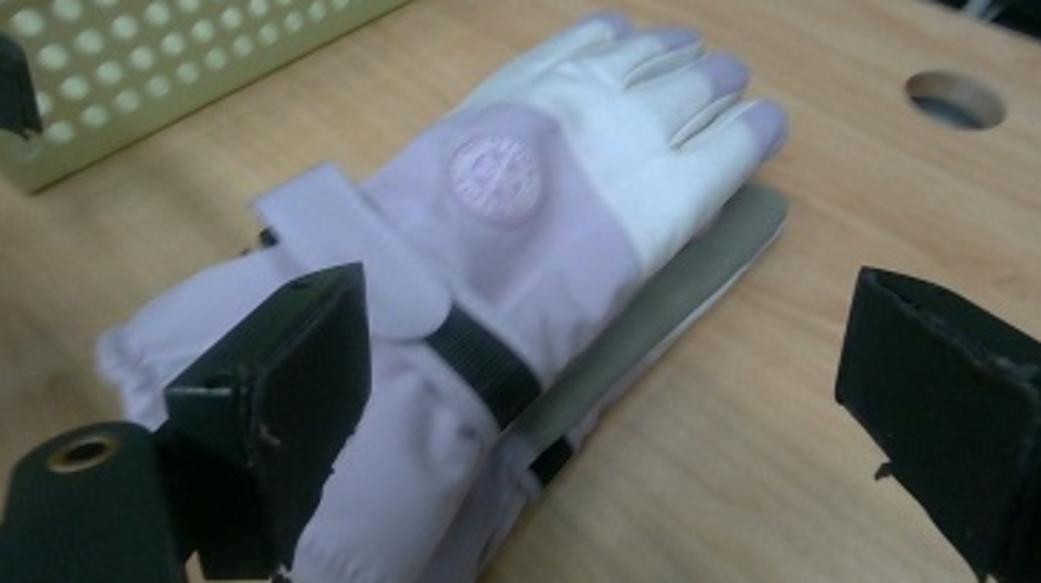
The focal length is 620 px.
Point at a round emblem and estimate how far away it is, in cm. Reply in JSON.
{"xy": [496, 167], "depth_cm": 18.4}
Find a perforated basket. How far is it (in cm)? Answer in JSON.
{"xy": [150, 15], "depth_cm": 27.0}
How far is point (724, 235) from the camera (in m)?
0.233
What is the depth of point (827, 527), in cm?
19.6
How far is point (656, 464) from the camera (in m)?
0.207
